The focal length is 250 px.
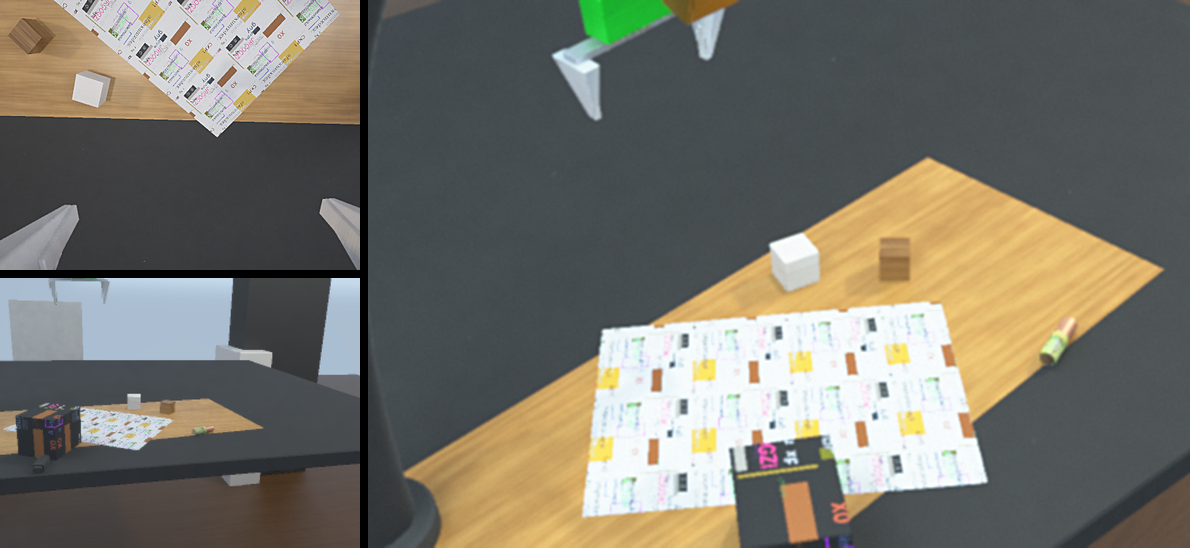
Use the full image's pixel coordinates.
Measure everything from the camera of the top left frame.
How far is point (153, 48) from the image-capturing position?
0.313 m

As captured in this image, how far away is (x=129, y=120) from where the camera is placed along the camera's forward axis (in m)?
0.350

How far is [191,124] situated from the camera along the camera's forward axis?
13.81 inches

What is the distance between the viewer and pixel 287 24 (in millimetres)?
300

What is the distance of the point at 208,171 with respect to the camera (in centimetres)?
37.9

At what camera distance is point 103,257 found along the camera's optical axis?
450 mm

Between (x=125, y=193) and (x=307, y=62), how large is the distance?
322 mm

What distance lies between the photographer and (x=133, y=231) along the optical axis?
0.426 metres

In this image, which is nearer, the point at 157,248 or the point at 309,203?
the point at 309,203

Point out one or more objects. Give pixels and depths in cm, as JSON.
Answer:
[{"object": "cube", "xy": [90, 89], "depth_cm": 30.1}]

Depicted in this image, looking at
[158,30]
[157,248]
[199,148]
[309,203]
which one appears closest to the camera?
[158,30]

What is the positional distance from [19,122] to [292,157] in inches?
15.79

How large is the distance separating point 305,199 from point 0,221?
1.676 feet

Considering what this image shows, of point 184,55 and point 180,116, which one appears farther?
point 180,116

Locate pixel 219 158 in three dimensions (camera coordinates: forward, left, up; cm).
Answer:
(37.1, -5.8, -3.5)

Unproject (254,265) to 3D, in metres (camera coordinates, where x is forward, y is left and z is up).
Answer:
(0.452, -0.135, -0.238)

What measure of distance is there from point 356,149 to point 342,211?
13.16 inches

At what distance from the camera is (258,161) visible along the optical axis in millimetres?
372
